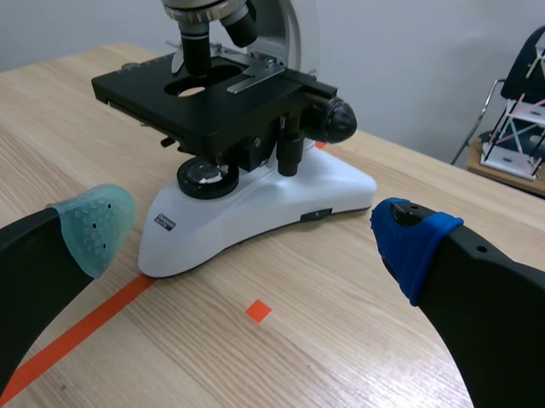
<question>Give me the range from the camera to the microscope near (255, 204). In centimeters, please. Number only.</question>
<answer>36.3</answer>
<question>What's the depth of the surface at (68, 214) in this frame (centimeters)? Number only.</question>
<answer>8.9</answer>
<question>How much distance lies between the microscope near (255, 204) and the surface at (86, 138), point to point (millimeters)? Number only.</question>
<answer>358</answer>
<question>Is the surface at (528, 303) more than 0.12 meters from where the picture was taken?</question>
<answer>no</answer>
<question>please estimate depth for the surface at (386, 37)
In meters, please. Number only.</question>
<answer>1.301</answer>
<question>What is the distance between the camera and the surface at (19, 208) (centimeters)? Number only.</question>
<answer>41.9</answer>
